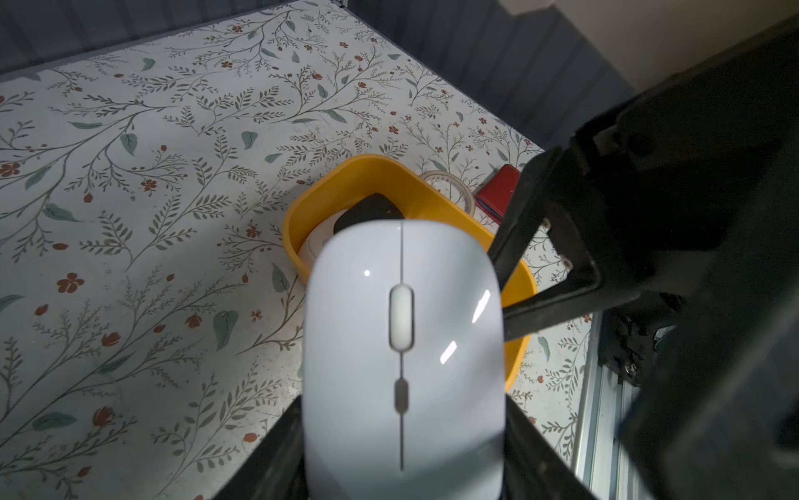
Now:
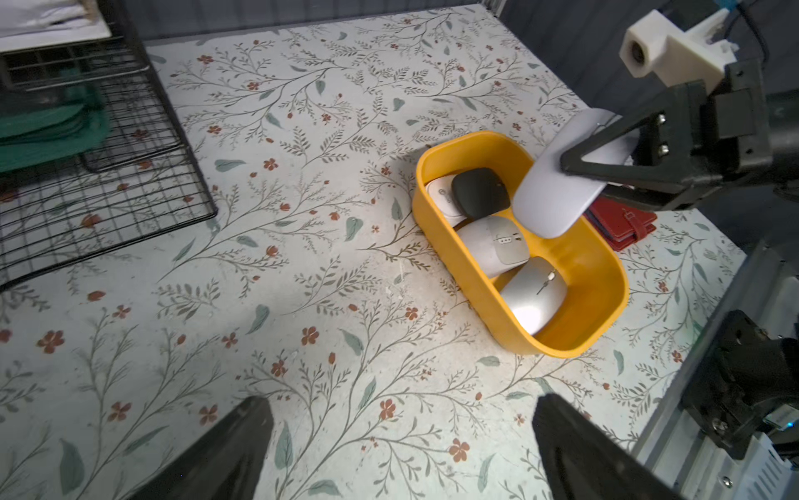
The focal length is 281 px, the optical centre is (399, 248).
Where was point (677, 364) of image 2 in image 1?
[588, 324]
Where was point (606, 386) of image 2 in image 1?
[540, 379]
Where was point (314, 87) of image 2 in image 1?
[120, 145]
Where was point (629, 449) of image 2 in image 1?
[573, 431]
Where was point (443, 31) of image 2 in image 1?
[286, 33]
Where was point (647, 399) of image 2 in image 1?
[575, 373]
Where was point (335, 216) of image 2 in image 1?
[195, 321]
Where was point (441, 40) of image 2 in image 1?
[285, 45]
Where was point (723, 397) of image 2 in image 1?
[627, 340]
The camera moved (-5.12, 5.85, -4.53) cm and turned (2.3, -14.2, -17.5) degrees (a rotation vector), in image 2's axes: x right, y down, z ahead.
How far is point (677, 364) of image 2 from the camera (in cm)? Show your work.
Match in image 1: (588, 324)
Lens distortion: small
Without the rotation = (588, 324) rotated by (-2.3, 14.2, 17.5) degrees = (670, 434)
Shift in y = 434 - 364 = 70 px
Pixels from centre = 434 - 248 = 186 px
Depth = (focal length · move down - pixels from centre · move ahead) / shift = (281 · 5.85 - 186 · (-4.53)) / 70 = (1643.85 - (-842.58)) / 70 = 2486.43 / 70 = 35.5 cm
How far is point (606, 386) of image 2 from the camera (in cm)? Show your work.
Match in image 1: (540, 379)
Lens distortion: small, but non-square pixels can throw off triangulation
Estimated depth ≈ 31.2 cm
